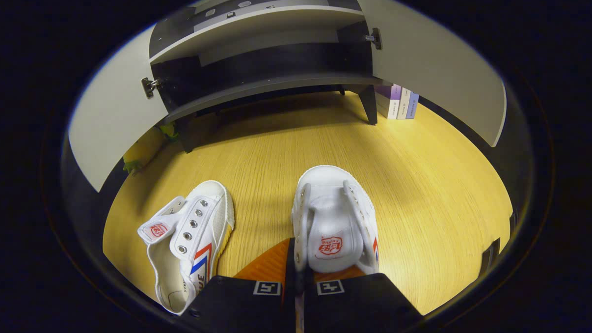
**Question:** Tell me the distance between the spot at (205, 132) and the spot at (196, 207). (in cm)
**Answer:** About 37.9 cm.

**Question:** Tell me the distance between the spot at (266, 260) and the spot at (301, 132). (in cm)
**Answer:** About 29.7 cm.

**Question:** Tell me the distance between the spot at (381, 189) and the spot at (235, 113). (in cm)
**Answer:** About 52.8 cm.

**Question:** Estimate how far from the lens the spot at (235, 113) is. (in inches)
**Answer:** About 20.2 in.

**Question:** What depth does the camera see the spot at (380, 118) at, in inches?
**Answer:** About 14.0 in.

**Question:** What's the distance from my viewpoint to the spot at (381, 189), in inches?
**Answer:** About 8.0 in.

